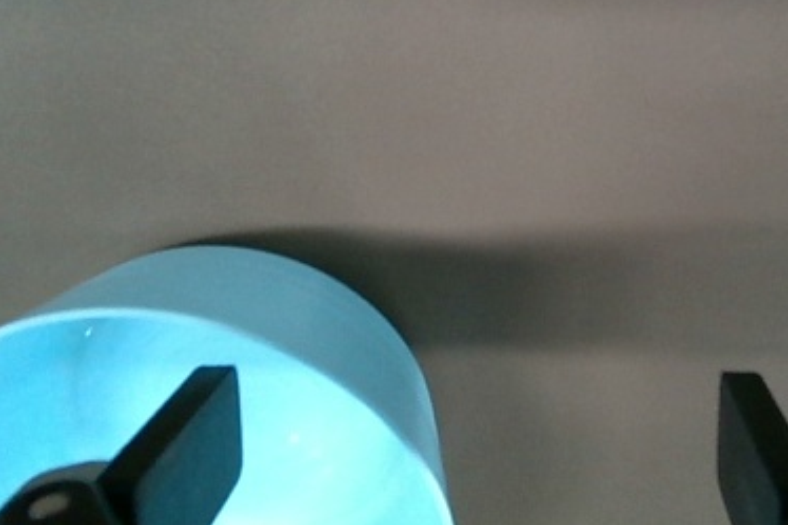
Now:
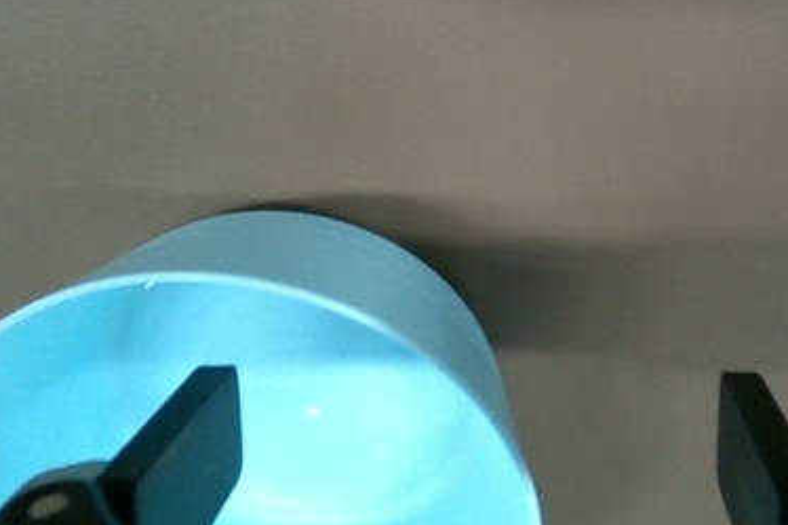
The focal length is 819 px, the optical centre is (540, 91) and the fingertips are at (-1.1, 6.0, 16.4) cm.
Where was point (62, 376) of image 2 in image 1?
[11, 407]
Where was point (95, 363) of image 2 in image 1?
[43, 395]
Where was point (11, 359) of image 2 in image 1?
out of view
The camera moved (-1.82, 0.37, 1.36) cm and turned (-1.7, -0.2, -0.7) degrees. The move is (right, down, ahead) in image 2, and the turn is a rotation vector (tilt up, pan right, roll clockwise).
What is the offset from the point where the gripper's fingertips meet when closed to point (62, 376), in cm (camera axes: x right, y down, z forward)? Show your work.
In image 1: (11, 407)
Lens distortion: small
Without the rotation = (11, 407) rotated by (1.7, 0.2, 0.7) degrees = (17, 372)
Disparity in x = 17 - 62 = -45 px
Pixels from centre = 17 - 540 = -523 px
Depth = (focal length * move right - pixels from centre * move ahead) / disparity = (819 * (-1.82) - (-523) * 1.36) / (-45) = (-1490.58 - (-711.28)) / (-45) = -779.3 / (-45) = 17.3 cm
Right of the camera = (x - centre x) * depth / focal length = (62 - 540) * 17.3 / 819 = -10.1 cm
Down from the camera = (y - centre y) * depth / focal length = (376 - 91) * 17.3 / 819 = 6.0 cm
Offset = (right, down, depth) - fingertips = (-10.1, 6.0, 17.3) - (-1.1, 6.0, 16.4) = (-9.0, 0.0, 0.9) cm
If I closed now, would that point be between the fingertips? no
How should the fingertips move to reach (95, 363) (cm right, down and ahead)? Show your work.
In image 1: (43, 395)
Lens distortion: small
Without the rotation = (43, 395) rotated by (1.7, 0.2, 0.7) degrees = (49, 361)
Disparity in x = 49 - 95 = -46 px
Pixels from centre = 49 - 540 = -491 px
Depth = (focal length * move right - pixels from centre * move ahead) / disparity = (819 * (-1.82) - (-491) * 1.36) / (-46) = (-1490.58 - (-667.76)) / (-46) = -822.82 / (-46) = 17.9 cm
Right of the camera = (x - centre x) * depth / focal length = (95 - 540) * 17.9 / 819 = -9.7 cm
Down from the camera = (y - centre y) * depth / focal length = (363 - 91) * 17.9 / 819 = 5.9 cm
Offset = (right, down, depth) - fingertips = (-9.7, 5.9, 17.9) - (-1.1, 6.0, 16.4) = (-8.6, -0.1, 1.5) cm
If I closed now, would that point be between the fingertips? no
